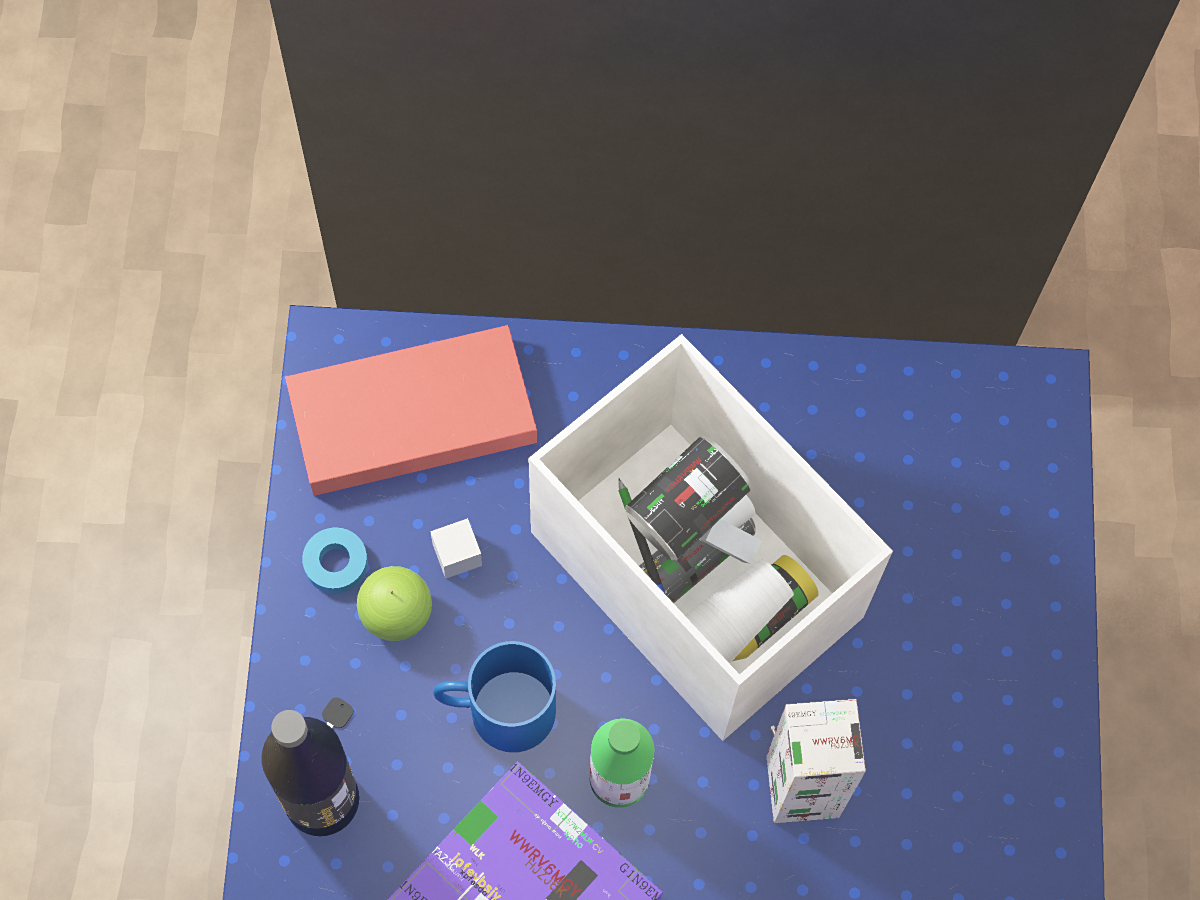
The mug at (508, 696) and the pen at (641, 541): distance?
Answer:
0.21 m
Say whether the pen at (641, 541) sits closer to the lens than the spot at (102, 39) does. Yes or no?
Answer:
yes
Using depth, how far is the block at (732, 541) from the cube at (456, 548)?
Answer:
0.29 m
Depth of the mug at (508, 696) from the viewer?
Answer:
2.30 m
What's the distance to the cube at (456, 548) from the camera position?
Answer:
2.32 m
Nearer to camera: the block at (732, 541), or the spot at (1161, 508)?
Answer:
the block at (732, 541)
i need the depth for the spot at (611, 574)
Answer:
2.20 m
